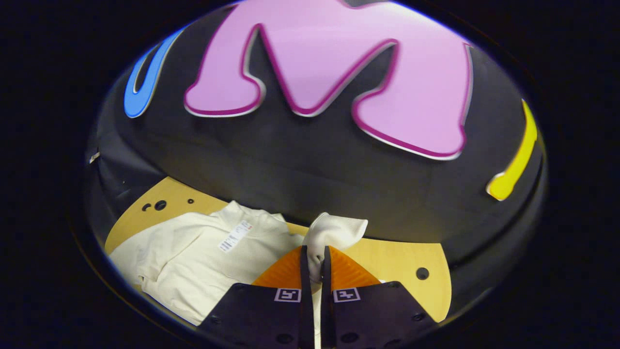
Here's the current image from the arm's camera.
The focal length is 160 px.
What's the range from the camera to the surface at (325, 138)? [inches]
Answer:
7.5 inches
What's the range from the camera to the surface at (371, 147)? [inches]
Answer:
7.3 inches
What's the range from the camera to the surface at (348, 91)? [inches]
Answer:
5.3 inches
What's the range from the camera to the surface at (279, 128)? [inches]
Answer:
7.5 inches
